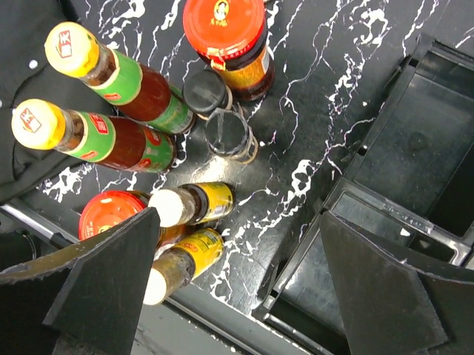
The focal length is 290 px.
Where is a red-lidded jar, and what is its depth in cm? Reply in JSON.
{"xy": [226, 31], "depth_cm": 22.2}
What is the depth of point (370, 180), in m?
0.326
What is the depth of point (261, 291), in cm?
34.9
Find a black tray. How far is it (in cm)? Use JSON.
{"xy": [404, 188], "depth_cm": 31.9}
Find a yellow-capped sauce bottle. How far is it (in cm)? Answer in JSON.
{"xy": [130, 85], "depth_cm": 23.3}
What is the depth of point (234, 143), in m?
0.250
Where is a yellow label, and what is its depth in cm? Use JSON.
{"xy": [204, 244], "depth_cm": 29.9}
